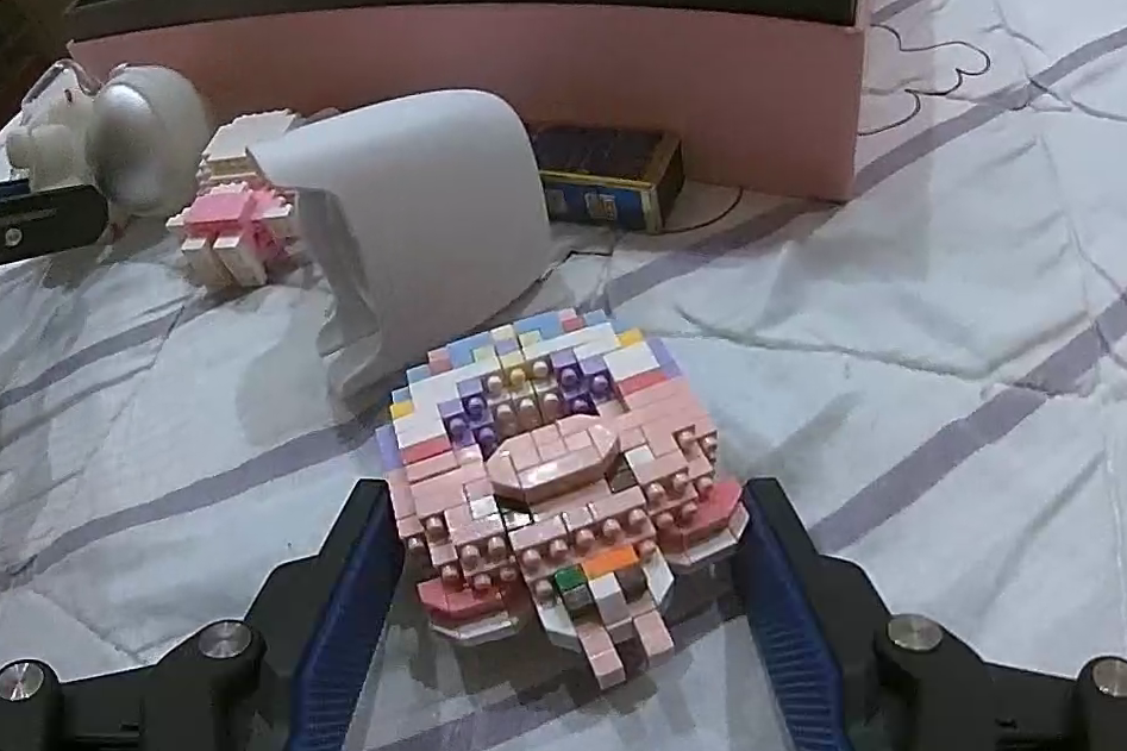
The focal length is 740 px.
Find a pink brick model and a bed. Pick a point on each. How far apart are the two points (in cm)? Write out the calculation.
Pink brick model: at (565, 475), depth ~ 9.8 cm
Bed: at (994, 261), depth ~ 13.6 cm
Difference across the image ~ 9.7 cm
Depth difference = 13.6 - 9.8 = 3.8 cm
Distance = sqrt(difference across the image**2 + depth difference**2) = sqrt(9.7**2 + 3.8**2) = 10.4 cm
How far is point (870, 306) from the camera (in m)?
0.136
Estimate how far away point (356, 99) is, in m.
0.193
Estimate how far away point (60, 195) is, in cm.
17.7
